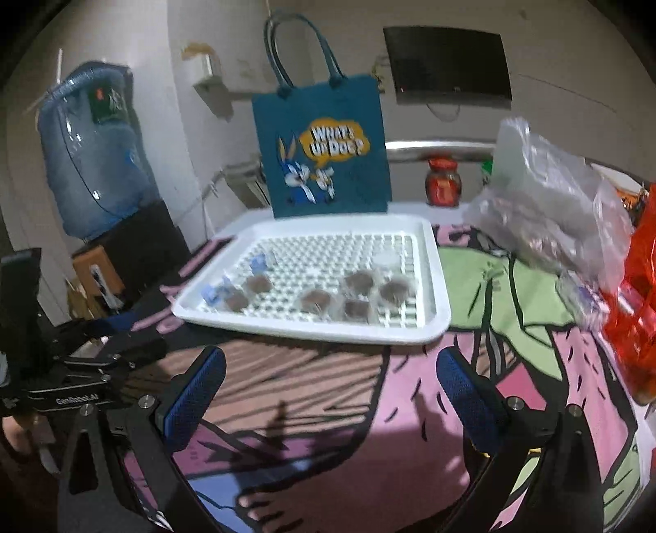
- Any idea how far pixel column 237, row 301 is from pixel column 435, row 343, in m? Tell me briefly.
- I'd say 0.224 m.
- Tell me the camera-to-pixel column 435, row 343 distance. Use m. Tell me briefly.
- I'd say 0.218 m.
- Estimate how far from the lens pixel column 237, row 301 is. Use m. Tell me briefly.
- It's roughly 0.287 m from the lens.
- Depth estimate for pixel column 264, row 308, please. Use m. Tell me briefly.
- Its depth is about 0.285 m.
